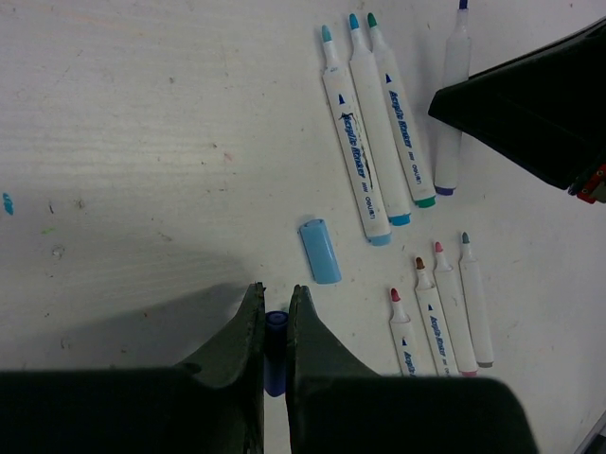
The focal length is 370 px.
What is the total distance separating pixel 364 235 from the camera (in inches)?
7.95

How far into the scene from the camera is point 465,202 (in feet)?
0.859

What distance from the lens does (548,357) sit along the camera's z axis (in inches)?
15.09

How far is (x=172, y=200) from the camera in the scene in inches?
5.44

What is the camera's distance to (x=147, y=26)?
0.129 metres

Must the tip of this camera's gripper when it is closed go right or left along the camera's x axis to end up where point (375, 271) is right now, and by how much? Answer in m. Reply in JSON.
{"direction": "right", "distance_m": 0.046}

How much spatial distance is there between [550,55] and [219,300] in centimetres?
16.9

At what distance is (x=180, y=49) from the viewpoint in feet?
0.446

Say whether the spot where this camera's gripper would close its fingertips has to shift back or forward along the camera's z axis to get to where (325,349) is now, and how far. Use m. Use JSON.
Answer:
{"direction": "back", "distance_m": 0.064}

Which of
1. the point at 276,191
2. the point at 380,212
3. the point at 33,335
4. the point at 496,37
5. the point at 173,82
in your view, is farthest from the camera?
the point at 496,37

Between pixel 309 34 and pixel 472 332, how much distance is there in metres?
0.234

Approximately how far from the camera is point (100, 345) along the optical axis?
0.126 meters

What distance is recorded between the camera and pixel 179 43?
5.34 inches

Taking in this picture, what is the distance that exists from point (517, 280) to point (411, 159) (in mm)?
186

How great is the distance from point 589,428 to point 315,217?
0.556 m

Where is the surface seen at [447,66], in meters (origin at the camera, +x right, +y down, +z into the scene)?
(0.075, -0.089, 0.199)

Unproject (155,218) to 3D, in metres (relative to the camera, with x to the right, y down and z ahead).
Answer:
(-0.056, -0.004, 0.135)

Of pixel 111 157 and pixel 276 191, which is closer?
pixel 111 157

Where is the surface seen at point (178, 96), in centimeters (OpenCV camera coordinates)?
(-4.9, -5.0, 13.7)

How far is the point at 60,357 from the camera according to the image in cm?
11.9

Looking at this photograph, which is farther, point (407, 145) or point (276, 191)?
point (407, 145)

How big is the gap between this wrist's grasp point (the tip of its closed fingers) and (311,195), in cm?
5.2

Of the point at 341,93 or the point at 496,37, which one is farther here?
the point at 496,37

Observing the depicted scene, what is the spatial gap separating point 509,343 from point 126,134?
13.29 inches

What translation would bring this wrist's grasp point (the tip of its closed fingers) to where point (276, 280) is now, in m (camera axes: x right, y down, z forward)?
(-0.007, -0.001, 0.020)

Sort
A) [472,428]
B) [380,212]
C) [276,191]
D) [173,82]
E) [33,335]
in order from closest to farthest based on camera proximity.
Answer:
[472,428]
[33,335]
[173,82]
[276,191]
[380,212]

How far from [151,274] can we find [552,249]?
0.383 metres
